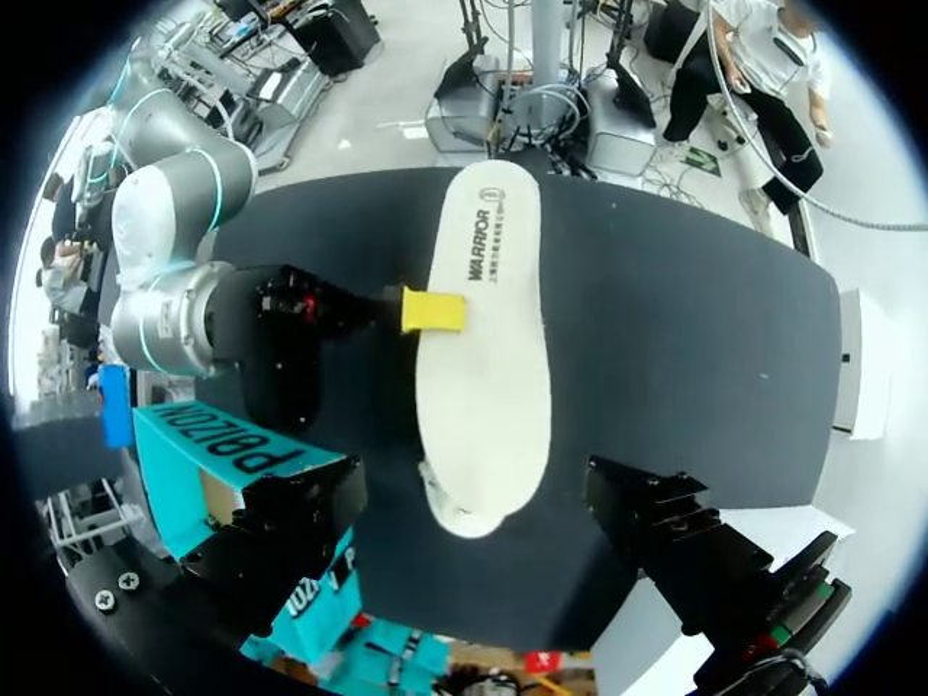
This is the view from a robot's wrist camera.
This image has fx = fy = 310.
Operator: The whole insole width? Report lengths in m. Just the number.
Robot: 0.079
